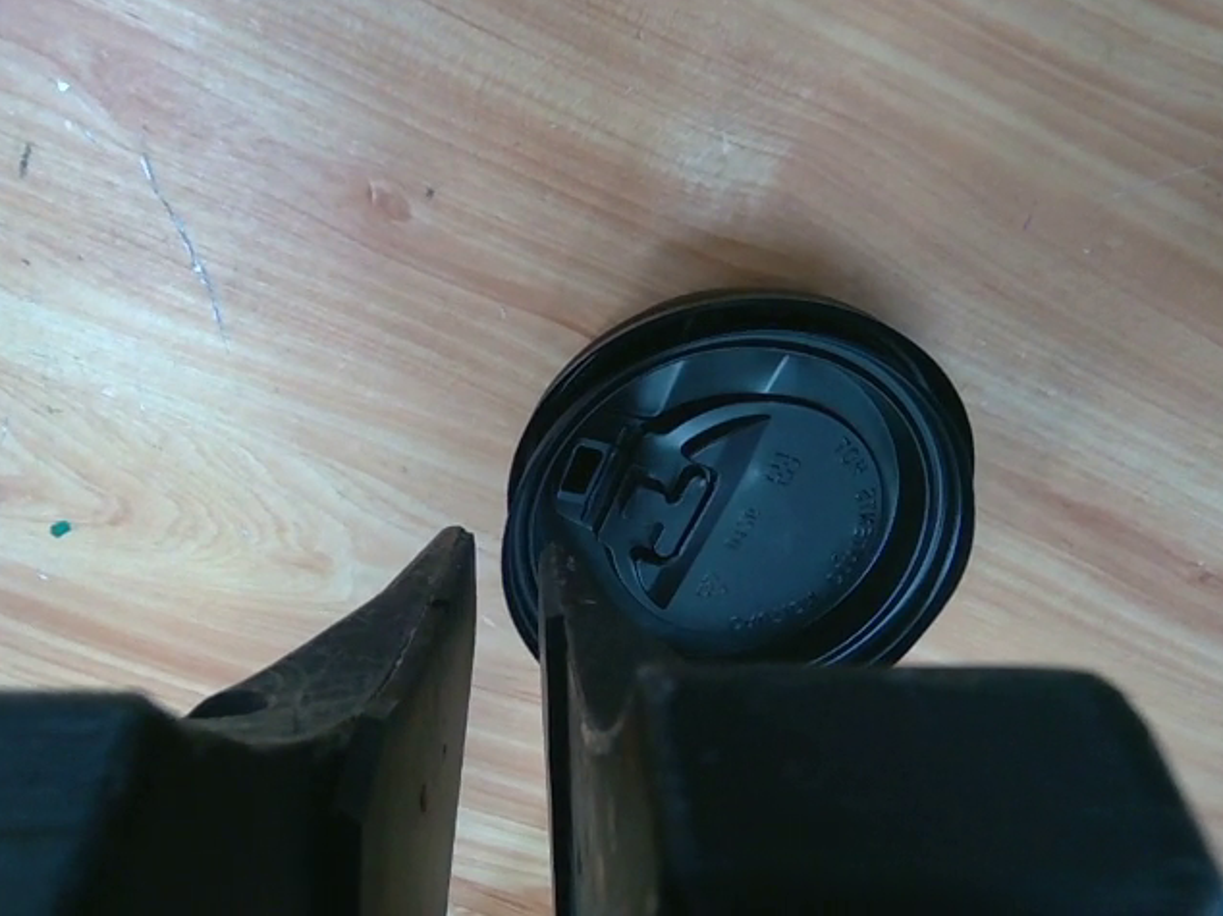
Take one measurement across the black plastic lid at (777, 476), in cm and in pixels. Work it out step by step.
Physical size ≈ 9.0 cm
Opposite edges: (512, 469), (971, 482)
Size in pixels = √((971 − 512)² + (482 − 469)²) = 459 px
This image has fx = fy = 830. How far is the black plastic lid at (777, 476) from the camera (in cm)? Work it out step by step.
Distance from the camera = focal length × physical size / size in pixels = 830 × 9.0 / 459 = 16.3 cm
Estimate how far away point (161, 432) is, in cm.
18.8
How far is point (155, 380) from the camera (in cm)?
18.2
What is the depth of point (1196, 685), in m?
0.213
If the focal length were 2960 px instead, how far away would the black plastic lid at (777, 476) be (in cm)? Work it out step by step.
Distance from the camera = focal length × physical size / size in pixels = 2960 × 9.0 / 459 = 58.0 cm
